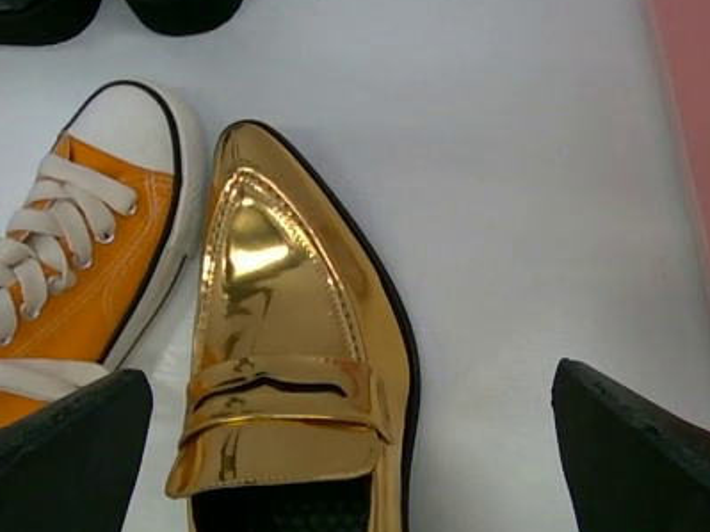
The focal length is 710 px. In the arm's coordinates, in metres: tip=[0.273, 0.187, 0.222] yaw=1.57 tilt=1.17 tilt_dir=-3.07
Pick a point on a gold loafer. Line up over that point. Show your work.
Gold loafer: at (290, 447)
Going straight down, the gripper lands at: (432, 447)
Error right in the image: about -0.045 m
Error up in the image: about -0.005 m
Image right, in the arm's axes = (cos(yaw), sin(yaw)) = (cos(1.57), sin(1.57)) = (0.001, 1.000)
Image up, in the arm's axes = (-sin(yaw), cos(yaw)) = (-1.000, 0.001)
Move = error right * image right + error up * image up = -0.045 * (0.001, 1.000) + (-0.005) * (-1.000, 0.001) = (0.005, -0.045) m
New position = tip + move = (0.273, 0.187) + (0.005, -0.045) = (0.278, 0.142) m
Distance to move = sqrt(0.005^2 + (-0.045)^2) = 0.045 m
Lined up already (within 0.02 m)? 0.045 >= 0.02, so no
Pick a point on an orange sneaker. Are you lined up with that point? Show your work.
Orange sneaker: at (50, 305)
Going straight down, the gripper lands at: (432, 447)
Error right in the image: about -0.172 m
Error up in the image: about 0.065 m
Image right, in the arm's axes = (cos(yaw), sin(yaw)) = (cos(1.57), sin(1.57)) = (0.001, 1.000)
Image up, in the arm's axes = (-sin(yaw), cos(yaw)) = (-1.000, 0.001)
Move = error right * image right + error up * image up = -0.172 * (0.001, 1.000) + 0.065 * (-1.000, 0.001) = (-0.065, -0.172) m
New position = tip + move = (0.273, 0.187) + (-0.065, -0.172) = (0.208, 0.015) m
Distance to move = sqrt((-0.065)^2 + (-0.172)^2) = 0.184 m
Lined up (within 0.02 m)? 0.184 >= 0.02, so no
